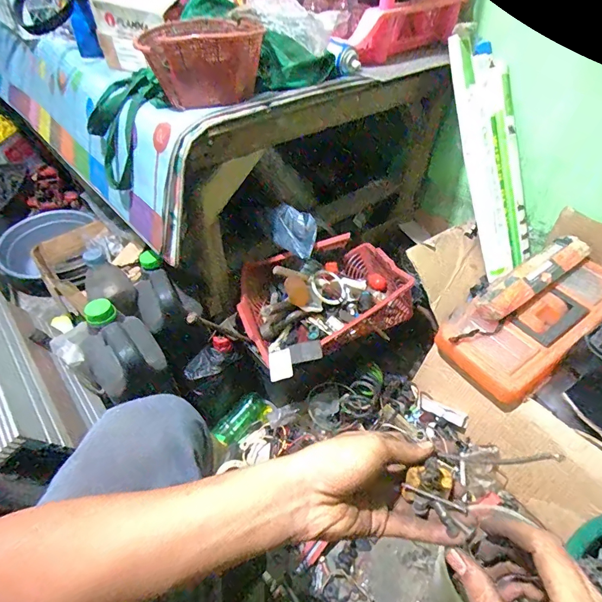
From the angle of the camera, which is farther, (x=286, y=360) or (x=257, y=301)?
(x=257, y=301)

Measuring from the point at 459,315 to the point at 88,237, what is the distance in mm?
889

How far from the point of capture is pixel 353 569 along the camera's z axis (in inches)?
26.52

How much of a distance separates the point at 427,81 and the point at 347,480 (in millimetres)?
844

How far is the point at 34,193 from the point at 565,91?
156.3cm

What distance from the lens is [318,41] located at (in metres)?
0.616

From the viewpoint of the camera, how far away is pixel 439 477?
12.55 inches

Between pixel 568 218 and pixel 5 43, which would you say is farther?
pixel 5 43

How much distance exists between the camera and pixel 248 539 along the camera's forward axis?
0.278 meters

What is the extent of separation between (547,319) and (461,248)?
0.232m

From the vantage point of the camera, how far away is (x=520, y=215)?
890 mm

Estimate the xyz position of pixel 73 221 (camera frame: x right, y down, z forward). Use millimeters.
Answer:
(-741, -261, 1280)

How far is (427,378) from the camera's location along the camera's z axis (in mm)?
872

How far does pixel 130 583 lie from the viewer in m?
0.260

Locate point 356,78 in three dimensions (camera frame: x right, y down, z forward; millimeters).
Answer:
(103, -413, 731)

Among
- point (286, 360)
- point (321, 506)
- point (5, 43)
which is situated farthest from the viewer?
point (5, 43)

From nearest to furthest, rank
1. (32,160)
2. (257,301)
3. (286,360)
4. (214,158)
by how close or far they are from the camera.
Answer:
1. (214,158)
2. (286,360)
3. (257,301)
4. (32,160)

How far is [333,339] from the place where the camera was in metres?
0.731

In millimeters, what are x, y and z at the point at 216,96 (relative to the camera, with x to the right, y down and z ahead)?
(-136, -328, 629)

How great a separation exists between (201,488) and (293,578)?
1.629ft

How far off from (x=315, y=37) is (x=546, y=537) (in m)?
0.679

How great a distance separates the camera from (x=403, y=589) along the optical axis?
661 millimetres

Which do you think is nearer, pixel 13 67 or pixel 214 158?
pixel 214 158
